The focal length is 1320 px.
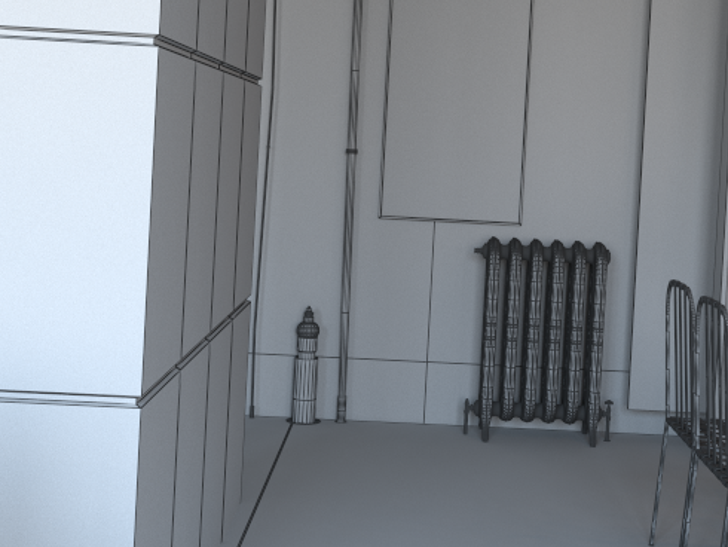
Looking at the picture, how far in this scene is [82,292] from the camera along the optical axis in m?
3.04

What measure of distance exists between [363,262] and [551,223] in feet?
3.18

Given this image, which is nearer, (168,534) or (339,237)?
(168,534)

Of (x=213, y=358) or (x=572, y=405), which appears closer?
(x=213, y=358)

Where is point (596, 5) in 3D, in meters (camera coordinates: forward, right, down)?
(6.48, 1.17, -1.34)

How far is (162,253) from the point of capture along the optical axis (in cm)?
320

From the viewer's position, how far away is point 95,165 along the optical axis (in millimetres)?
3012

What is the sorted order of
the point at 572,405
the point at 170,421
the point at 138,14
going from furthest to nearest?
the point at 572,405
the point at 170,421
the point at 138,14

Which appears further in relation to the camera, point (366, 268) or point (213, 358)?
point (366, 268)

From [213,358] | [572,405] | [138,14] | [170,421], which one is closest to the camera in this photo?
[138,14]

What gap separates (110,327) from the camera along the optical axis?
305cm

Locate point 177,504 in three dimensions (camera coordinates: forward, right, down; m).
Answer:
(3.67, -0.50, 0.62)

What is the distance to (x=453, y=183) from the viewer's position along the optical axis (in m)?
6.59

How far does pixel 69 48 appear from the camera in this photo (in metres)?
2.99

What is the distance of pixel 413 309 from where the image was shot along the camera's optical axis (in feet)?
21.9

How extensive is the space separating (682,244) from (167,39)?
391 cm

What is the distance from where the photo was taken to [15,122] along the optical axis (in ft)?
9.88

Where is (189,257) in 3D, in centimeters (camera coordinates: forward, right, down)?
(359, -47, -4)

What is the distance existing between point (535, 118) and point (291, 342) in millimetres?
1664

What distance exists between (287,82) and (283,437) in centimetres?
174

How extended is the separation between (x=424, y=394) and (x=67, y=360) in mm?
3797

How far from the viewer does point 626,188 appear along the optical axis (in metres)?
6.57

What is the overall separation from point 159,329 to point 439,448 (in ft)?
10.4
